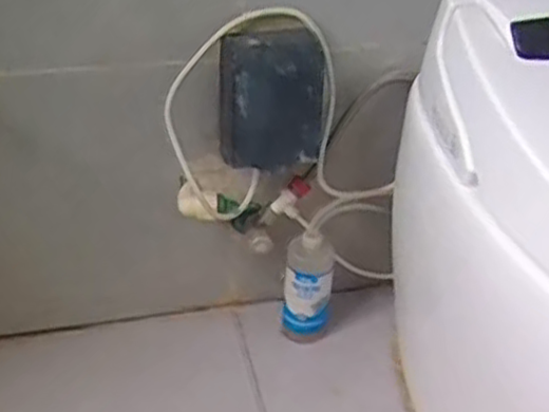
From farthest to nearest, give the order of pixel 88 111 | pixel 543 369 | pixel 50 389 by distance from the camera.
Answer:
pixel 50 389
pixel 88 111
pixel 543 369

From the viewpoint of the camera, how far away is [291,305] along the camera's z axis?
1059mm

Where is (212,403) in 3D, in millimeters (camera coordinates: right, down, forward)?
(-80, 256, 1011)

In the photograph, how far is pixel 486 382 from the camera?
775 mm

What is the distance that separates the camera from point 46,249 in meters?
0.992

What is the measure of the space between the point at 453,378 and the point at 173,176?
0.386 metres

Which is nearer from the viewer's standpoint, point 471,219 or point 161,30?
point 471,219

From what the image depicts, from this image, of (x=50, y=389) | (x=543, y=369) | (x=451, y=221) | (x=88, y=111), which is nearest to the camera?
(x=543, y=369)

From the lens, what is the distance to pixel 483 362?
773 millimetres

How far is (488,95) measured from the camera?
680mm

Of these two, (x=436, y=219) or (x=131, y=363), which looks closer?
(x=436, y=219)

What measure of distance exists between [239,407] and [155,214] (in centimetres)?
27.1

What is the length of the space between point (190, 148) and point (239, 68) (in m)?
0.166

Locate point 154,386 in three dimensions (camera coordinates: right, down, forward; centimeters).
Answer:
(-15.9, 23.9, 103.0)

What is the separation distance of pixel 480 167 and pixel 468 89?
7.6 centimetres

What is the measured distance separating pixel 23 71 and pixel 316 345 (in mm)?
541

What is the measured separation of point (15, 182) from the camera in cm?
92.4

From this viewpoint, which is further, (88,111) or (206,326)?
(206,326)

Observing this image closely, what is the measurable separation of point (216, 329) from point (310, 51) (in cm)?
41.2

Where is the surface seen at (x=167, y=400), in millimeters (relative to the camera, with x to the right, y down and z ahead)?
(-141, 256, 1018)

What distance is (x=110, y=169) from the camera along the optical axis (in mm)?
917

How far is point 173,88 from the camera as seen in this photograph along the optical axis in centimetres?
89.9

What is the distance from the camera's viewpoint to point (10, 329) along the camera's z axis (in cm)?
105.9
